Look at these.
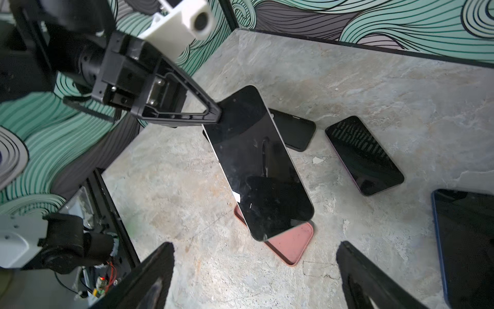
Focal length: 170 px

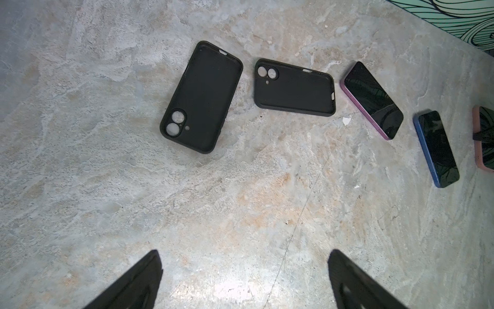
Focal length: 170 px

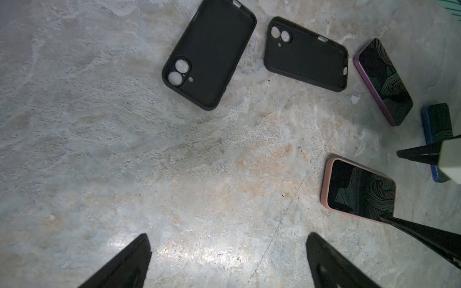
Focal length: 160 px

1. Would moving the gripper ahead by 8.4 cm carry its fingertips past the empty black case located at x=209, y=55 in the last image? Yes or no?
no
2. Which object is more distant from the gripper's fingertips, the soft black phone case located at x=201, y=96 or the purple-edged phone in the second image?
the purple-edged phone
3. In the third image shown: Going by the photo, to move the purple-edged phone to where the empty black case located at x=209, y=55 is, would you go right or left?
left
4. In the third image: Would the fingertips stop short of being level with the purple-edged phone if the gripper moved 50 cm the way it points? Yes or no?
no
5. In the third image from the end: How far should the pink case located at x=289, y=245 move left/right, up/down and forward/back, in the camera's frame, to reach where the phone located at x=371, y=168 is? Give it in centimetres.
right 14.6 cm, up 12.6 cm, forward 0.3 cm
